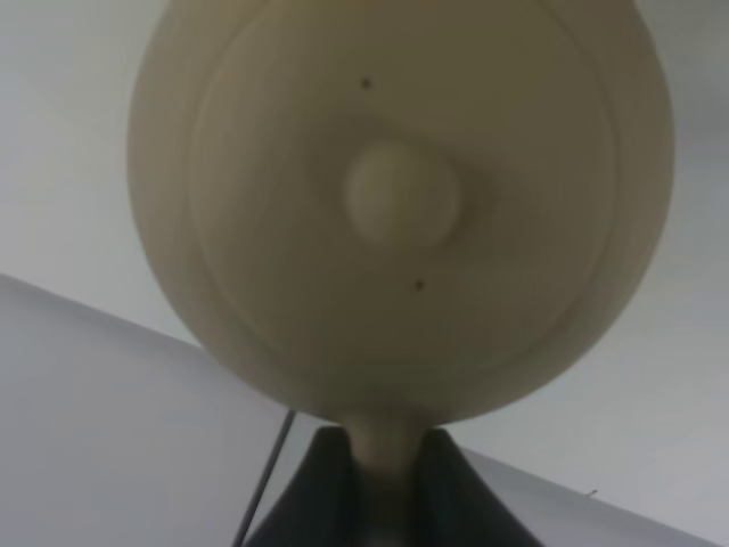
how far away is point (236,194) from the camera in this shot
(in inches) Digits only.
4.2
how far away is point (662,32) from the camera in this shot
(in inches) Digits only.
6.4
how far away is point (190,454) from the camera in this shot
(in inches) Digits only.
13.8
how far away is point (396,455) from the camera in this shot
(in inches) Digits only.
4.3
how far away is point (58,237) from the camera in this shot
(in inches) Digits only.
11.5
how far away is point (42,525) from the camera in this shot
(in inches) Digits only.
14.4
